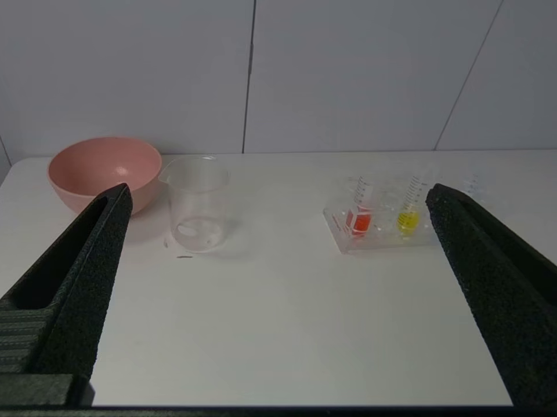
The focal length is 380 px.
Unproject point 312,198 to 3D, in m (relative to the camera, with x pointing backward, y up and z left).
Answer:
(-0.594, 0.015, -0.052)

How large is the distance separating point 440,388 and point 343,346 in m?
0.103

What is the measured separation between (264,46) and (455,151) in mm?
436

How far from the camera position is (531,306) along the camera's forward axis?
78mm

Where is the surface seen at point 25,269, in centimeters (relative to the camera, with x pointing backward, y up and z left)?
(-43.6, -7.5, 31.1)

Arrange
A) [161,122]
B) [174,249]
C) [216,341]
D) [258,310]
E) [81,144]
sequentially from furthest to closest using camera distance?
1. [161,122]
2. [81,144]
3. [174,249]
4. [258,310]
5. [216,341]

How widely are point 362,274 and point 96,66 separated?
0.483 meters

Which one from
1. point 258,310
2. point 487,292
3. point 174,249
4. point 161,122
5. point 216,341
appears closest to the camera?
point 487,292

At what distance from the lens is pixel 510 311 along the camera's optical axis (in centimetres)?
8.4

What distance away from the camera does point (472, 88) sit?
702 millimetres

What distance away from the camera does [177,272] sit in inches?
18.02

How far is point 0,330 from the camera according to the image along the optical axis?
2.50 inches

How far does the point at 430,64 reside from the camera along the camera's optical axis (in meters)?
0.650

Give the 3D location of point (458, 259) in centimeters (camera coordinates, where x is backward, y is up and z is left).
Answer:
(-10.6, -1.4, -4.9)

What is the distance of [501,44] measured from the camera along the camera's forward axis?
65.3 cm

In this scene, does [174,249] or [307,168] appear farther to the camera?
[307,168]

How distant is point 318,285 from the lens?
0.472 meters

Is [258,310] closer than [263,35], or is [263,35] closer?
[258,310]

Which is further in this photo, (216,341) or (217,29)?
(217,29)

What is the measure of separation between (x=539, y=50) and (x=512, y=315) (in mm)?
776

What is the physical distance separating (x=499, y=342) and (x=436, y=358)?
378 mm

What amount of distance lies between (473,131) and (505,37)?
184 mm

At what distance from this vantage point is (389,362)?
40.9 cm
